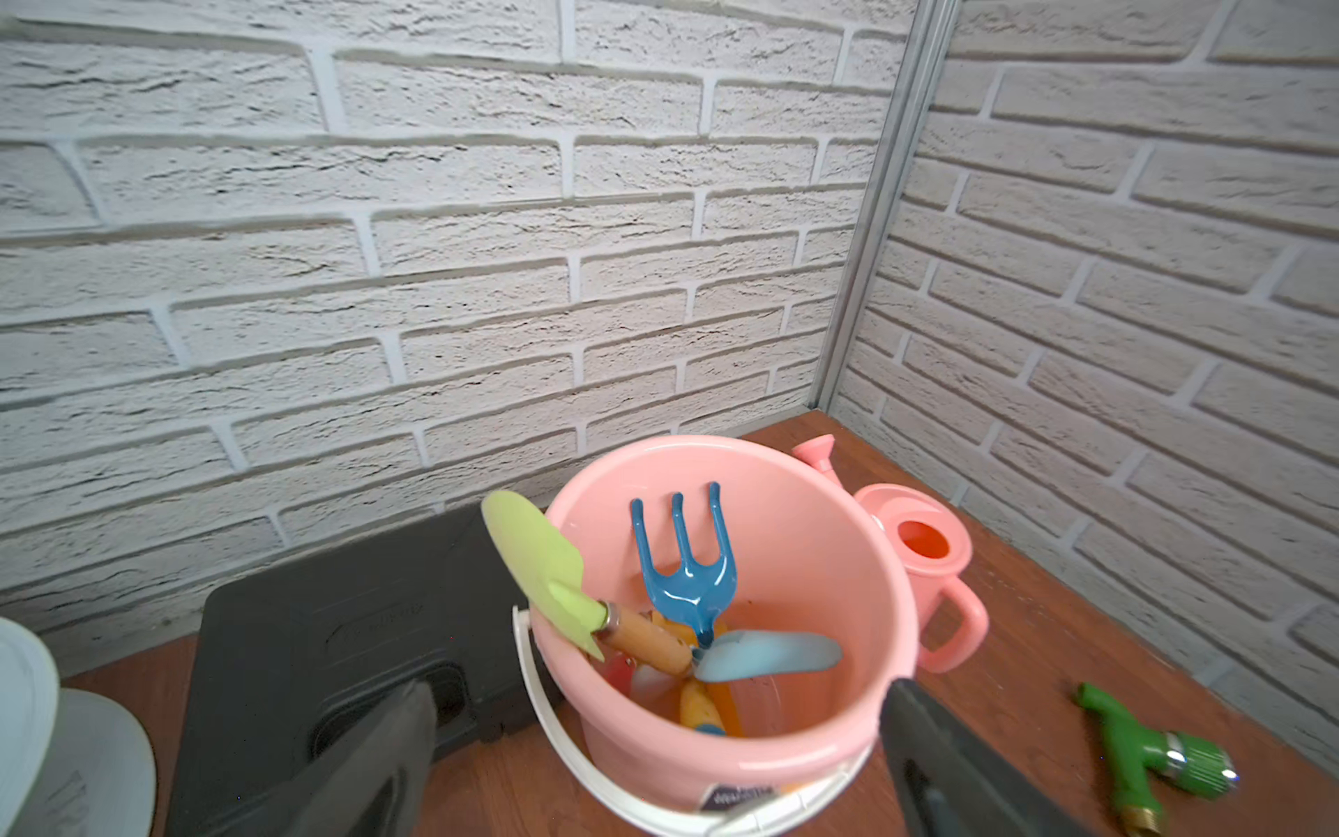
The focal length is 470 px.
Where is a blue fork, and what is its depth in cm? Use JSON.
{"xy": [690, 594], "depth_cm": 35.6}
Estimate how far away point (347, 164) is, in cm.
33.7
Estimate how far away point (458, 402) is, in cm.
47.6
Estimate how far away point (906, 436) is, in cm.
69.0
